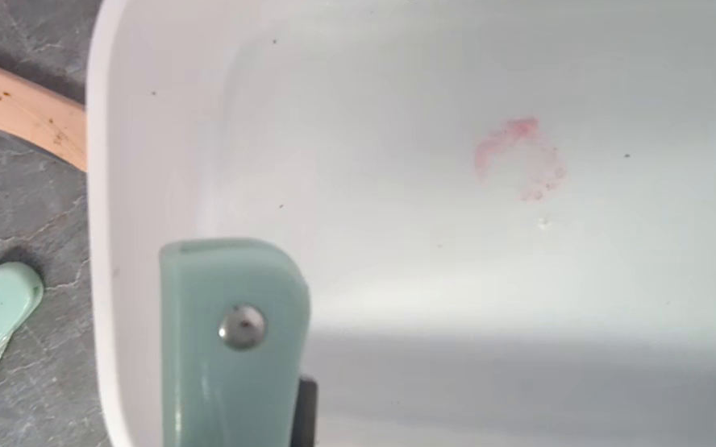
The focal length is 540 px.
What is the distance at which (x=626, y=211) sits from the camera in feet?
0.63

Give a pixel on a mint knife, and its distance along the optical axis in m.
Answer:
(233, 398), 0.085 m

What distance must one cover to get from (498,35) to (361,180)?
5.9 cm

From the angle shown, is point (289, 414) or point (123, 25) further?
point (123, 25)

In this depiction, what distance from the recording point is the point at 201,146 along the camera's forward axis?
185 millimetres

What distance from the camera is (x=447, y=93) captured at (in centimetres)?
18.9

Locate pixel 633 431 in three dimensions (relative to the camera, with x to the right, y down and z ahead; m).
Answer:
(0.083, 0.062, 0.199)

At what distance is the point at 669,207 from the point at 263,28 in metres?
0.14

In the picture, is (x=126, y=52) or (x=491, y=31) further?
(x=491, y=31)

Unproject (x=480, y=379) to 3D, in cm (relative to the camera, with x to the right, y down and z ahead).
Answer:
(3.8, 4.9, 19.7)

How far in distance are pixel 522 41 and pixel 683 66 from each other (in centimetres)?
4.5

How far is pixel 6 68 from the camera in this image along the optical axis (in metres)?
0.19

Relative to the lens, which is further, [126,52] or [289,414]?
[126,52]

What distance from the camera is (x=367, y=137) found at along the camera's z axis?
0.622ft

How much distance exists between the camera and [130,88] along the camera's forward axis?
0.14 meters

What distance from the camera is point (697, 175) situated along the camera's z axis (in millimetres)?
193

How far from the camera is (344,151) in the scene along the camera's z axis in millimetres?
190

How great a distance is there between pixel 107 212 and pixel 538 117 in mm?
135
